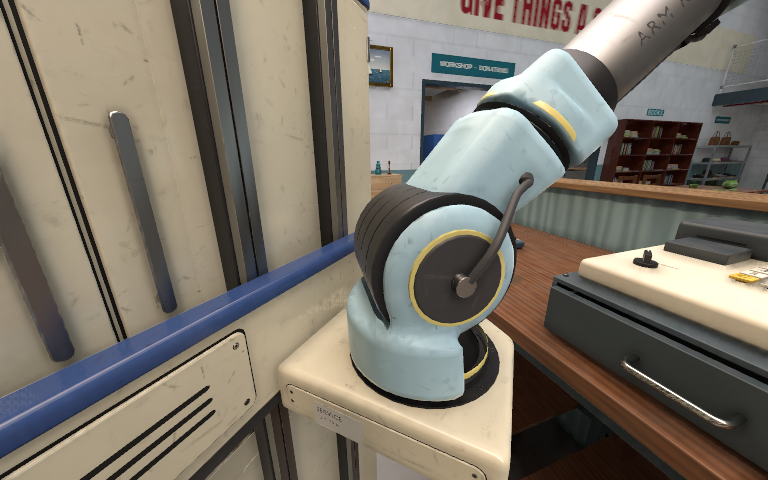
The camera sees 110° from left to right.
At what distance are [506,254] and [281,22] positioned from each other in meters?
0.306

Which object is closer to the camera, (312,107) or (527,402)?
(312,107)

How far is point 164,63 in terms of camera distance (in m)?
0.190

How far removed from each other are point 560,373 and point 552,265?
47.5 cm

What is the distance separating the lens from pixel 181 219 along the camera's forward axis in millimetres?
212

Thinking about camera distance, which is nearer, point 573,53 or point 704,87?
point 573,53

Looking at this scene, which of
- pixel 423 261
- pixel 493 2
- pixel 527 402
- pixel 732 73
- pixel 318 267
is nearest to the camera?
pixel 423 261

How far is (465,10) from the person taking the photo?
13.575 feet

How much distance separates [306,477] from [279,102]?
0.513m

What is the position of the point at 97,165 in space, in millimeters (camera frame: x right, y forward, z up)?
(-174, 166, 45)

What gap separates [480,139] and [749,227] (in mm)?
694

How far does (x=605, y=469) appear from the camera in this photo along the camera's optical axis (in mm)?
882

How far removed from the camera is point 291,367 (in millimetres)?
250

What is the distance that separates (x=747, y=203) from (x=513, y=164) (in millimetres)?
917

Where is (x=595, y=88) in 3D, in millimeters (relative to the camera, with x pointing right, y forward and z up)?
(152, 197, 109)

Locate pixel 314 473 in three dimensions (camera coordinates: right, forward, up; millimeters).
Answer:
(-109, 428, -366)

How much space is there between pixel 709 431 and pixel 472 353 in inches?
13.19

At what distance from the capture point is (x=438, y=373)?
19.7cm

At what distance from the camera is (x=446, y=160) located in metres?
0.214

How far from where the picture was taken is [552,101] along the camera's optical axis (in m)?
0.191

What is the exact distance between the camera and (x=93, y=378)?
137mm

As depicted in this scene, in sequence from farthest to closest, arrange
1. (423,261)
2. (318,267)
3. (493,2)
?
(493,2) > (318,267) > (423,261)

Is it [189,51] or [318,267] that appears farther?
[318,267]
